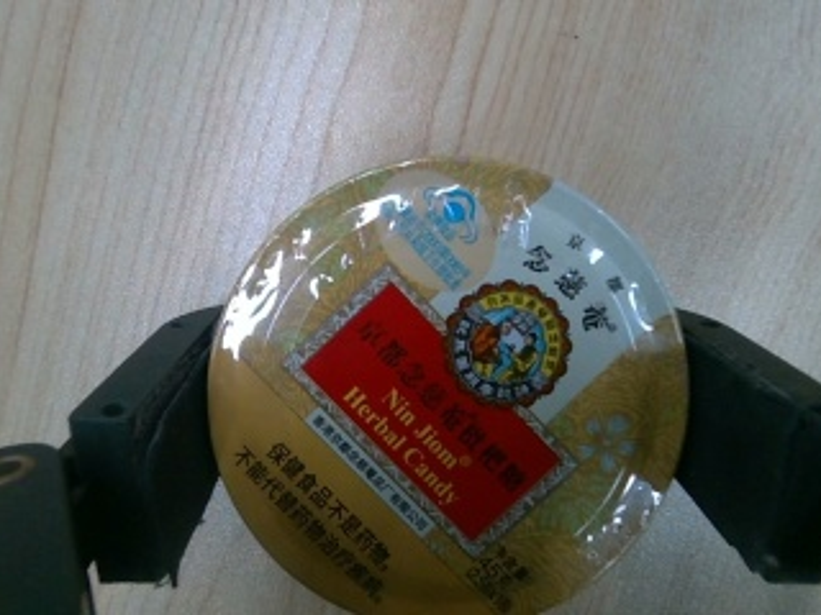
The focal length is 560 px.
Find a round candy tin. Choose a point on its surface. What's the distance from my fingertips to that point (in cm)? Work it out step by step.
Where the fingertips would meet: pixel (427, 339), depth ≈ 11.2 cm
Round candy tin: pixel (450, 365), depth ≈ 7.0 cm
Ahead = object depth − fingertip depth = 7.0 − 11.2 = -4.2 cm
Right of the fingertips ≈ -0.1 cm
Down from the fingertips ≈ 0.1 cm
Straight-line distance = √(ahead² + right² + down²) = √((-4.2)² + (-0.1)² + 0.1²) = 4.2 cm
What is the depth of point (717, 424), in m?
0.07
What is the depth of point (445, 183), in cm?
6.8
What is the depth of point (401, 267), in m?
0.07
